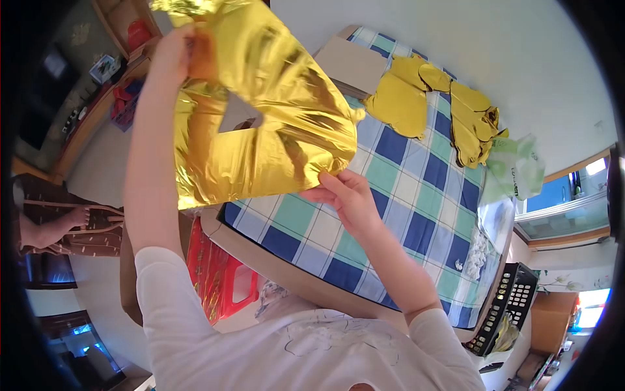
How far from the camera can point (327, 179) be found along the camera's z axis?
0.913 feet

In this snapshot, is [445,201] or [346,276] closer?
[346,276]

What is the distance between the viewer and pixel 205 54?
0.639 ft

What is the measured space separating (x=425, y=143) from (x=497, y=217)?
1.207 ft

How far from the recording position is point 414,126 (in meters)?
0.490

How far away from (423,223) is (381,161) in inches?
7.35

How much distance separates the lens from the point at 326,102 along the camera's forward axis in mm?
233

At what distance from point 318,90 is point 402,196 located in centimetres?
33.3

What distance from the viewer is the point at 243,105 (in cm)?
23.4

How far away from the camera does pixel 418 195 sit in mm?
454

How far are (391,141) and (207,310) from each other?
74.1 centimetres

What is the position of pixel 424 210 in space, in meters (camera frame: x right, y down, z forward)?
(0.266, 0.042, 0.448)

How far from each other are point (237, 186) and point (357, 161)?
284 millimetres

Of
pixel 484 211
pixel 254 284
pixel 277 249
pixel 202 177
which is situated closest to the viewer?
pixel 202 177

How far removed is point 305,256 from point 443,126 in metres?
0.547

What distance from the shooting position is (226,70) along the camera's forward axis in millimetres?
210

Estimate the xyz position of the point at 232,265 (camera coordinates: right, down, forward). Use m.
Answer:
(-0.328, 0.274, 0.688)

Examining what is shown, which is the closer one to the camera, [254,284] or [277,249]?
[277,249]

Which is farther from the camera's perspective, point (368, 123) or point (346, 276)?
point (368, 123)

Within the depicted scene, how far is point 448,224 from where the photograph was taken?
0.446 meters

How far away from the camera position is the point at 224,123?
0.804 ft

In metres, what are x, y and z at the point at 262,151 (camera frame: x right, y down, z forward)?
(-0.075, -0.058, 0.261)

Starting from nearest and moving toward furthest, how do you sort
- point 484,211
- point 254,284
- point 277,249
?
point 277,249, point 484,211, point 254,284
